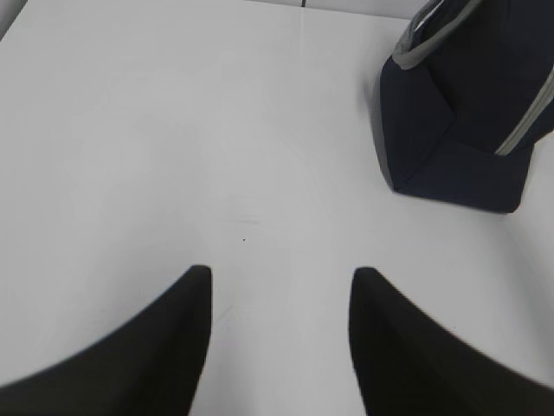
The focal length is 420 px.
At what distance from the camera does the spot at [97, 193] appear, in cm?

41.8

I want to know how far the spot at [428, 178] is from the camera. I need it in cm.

43.8

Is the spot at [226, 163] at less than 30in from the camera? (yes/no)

yes

